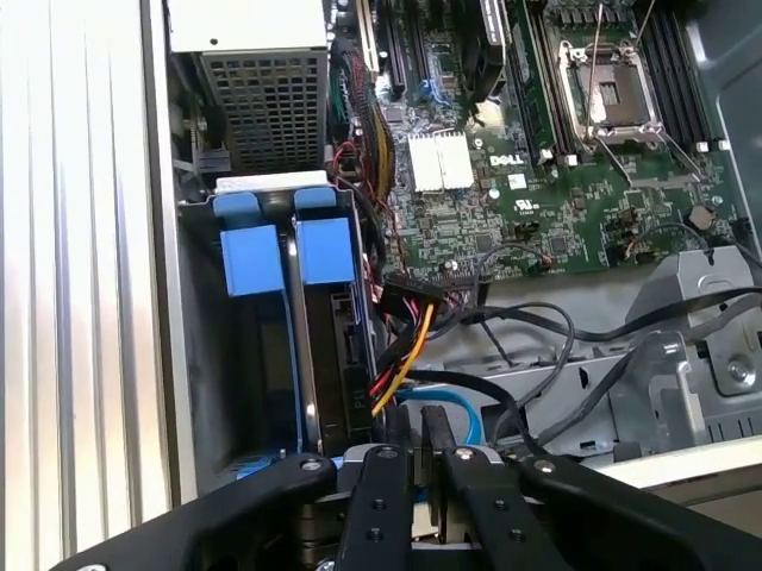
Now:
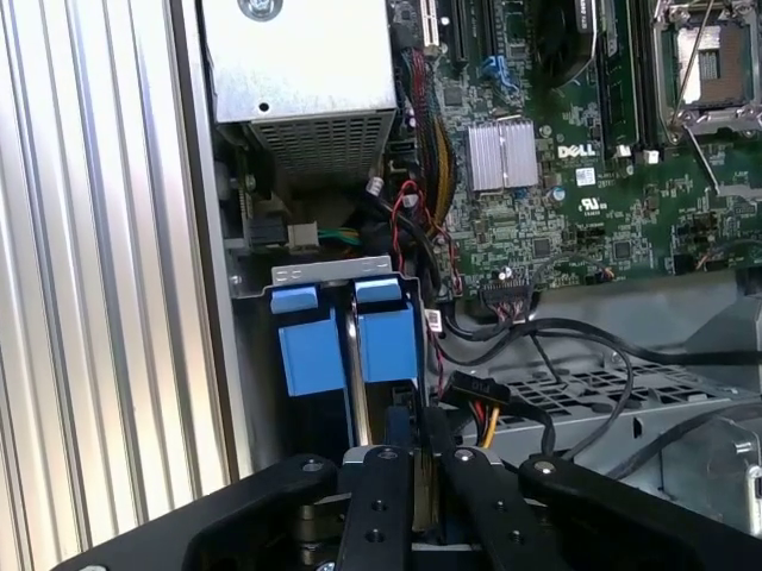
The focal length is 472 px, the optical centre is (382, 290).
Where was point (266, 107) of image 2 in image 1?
[215, 42]
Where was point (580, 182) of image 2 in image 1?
[513, 186]
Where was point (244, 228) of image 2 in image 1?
[194, 156]
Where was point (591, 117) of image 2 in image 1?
[516, 132]
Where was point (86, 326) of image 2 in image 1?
[34, 329]
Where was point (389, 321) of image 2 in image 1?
[326, 227]
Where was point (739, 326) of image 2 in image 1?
[666, 283]
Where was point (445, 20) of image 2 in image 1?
[384, 54]
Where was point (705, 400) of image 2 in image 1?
hidden
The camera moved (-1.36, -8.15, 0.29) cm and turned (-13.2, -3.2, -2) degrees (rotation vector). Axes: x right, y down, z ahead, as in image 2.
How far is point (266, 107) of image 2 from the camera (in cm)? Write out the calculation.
In image 1: (215, 42)
Lens distortion: small
Corrected for the turn = (215, 42) rotated by (13.2, 3.2, 2) degrees = (231, -119)
Disparity in y = -119 - 107 = -226 px
Pixels from centre = -119 - 290 = -409 px
Depth = (focal length · move down - pixels from centre · move ahead) / disparity = (472 · (-8.15) - (-409) · 0.29) / (-226) = (-3846.8 - (-118.61)) / (-226) = -3728.19 / (-226) = 16.5 cm
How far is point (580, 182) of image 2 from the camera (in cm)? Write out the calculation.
In image 1: (513, 186)
Lens distortion: small
Corrected for the turn = (513, 186) rotated by (13.2, 3.2, 2) degrees = (560, 66)
Disparity in y = 66 - 182 = -116 px
Pixels from centre = 66 - 290 = -224 px
Depth = (focal length · move down - pixels from centre · move ahead) / disparity = (472 · (-8.15) - (-224) · 0.29) / (-116) = (-3846.8 - (-64.96)) / (-116) = -3781.84 / (-116) = 32.6 cm
